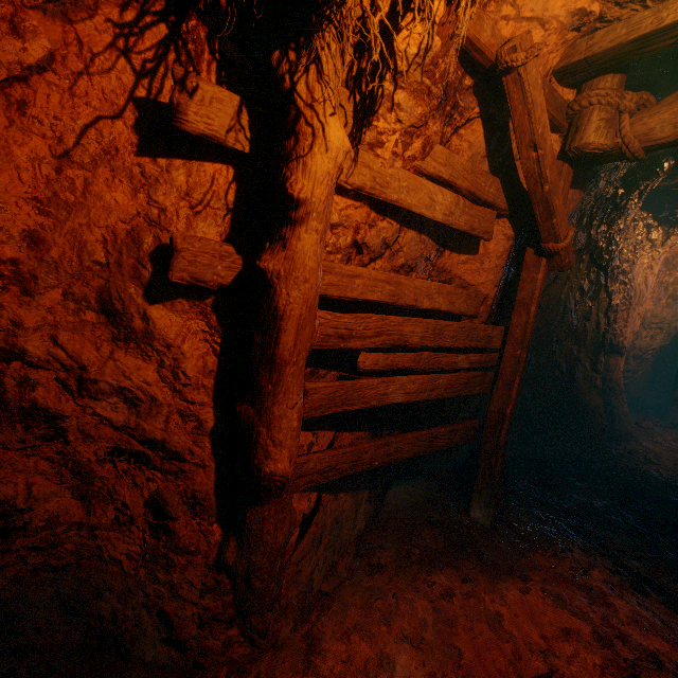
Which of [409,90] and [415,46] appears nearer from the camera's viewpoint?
[415,46]

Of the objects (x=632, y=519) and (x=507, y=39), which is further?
(x=632, y=519)

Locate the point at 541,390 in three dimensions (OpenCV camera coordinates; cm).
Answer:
(324, 82, 541)

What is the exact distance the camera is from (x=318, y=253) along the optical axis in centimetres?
171

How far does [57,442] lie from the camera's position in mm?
1826

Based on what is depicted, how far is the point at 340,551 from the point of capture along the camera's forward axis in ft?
9.51

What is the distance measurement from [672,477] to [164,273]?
7.45 m

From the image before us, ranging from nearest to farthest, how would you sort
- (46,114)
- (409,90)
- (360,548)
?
(46,114) < (409,90) < (360,548)

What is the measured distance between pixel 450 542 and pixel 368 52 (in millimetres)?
3903

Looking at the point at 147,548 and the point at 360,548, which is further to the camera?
the point at 360,548

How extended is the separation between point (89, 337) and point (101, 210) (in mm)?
638

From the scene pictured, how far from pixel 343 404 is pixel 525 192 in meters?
2.65

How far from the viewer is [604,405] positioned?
21.9 feet

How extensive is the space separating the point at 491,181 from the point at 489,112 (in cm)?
51

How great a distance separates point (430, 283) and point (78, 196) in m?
2.28

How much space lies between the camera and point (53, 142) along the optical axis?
1554 mm

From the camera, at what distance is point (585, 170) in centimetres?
363

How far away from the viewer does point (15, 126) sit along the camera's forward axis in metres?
1.48

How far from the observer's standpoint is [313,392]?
2.27 metres

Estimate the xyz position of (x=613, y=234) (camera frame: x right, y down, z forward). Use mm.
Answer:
(4086, -1551, 5039)

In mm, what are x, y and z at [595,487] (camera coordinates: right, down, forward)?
(3603, 2087, 4754)

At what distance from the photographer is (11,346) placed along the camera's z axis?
163 centimetres

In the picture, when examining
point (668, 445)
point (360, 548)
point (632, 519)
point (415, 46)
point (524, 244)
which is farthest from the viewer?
point (668, 445)
